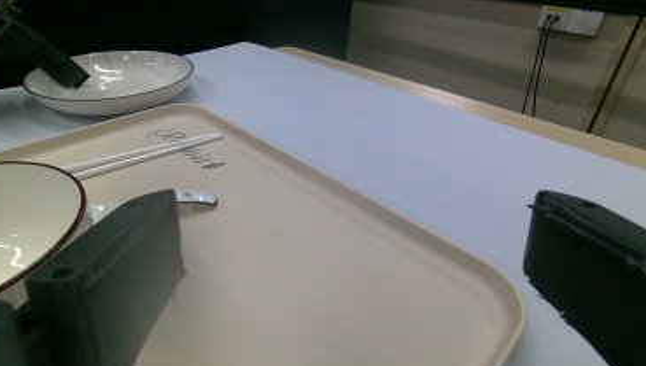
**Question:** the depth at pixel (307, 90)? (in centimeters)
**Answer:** Somewhere near 48.7 cm.

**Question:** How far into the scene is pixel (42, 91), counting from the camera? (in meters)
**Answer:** 0.406 m.

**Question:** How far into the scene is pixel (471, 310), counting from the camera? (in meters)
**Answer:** About 0.209 m.

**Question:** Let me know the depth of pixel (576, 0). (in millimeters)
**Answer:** Pixel (576, 0) sits about 1106 mm away.

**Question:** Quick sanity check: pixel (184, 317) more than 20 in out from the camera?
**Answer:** No.

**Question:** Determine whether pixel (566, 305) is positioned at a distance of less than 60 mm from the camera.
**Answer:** No.

